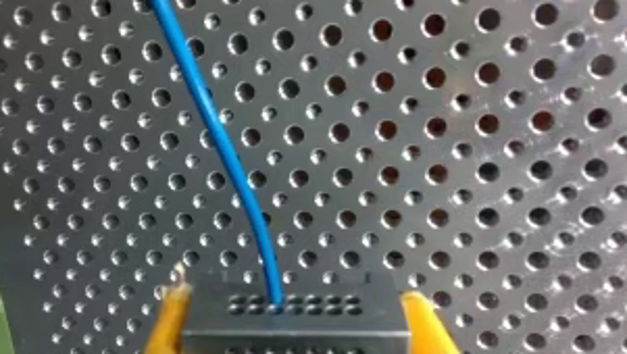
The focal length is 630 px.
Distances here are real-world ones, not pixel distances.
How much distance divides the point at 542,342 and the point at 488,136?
102mm

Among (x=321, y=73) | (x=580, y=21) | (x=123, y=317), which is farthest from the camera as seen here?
(x=123, y=317)

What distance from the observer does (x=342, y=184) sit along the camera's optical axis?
0.281 metres

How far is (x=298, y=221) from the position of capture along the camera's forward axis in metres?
0.291

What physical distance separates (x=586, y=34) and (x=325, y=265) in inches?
5.63

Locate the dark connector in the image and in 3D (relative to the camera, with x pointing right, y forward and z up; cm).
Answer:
(294, 321), at (-0.3, 10.9, -2.6)

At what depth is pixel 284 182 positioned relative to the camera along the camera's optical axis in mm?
284

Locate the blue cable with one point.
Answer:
(215, 128)

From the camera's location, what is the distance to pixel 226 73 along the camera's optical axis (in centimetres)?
27.4

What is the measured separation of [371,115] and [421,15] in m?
0.044

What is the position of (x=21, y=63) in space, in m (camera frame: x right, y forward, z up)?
(-0.136, 0.293, 0.053)

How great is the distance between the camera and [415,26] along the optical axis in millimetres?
252

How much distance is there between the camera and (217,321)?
109 millimetres

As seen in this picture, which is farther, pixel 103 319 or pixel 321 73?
pixel 103 319

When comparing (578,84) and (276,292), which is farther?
(578,84)

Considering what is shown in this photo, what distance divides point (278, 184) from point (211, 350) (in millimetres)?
180

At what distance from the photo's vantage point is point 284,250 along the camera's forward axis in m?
0.295

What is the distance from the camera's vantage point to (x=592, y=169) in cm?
26.0

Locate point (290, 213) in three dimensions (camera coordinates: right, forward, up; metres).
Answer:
(-0.011, 0.288, -0.017)
